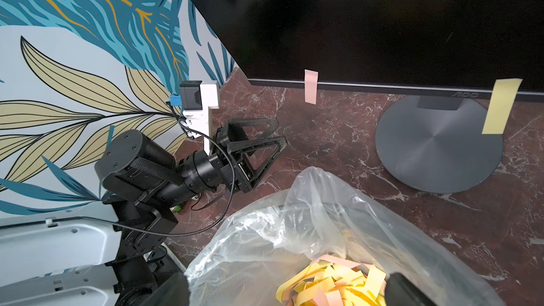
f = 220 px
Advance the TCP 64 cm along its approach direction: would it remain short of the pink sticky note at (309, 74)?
no
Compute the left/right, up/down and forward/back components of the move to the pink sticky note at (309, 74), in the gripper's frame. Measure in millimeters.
Move 31 mm to the right, 52 mm up and 269 mm forward.
